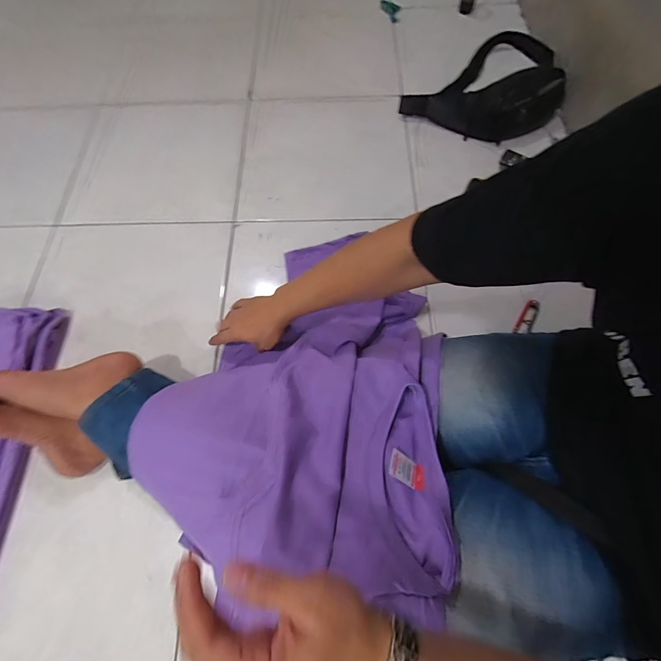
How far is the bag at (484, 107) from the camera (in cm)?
81.0
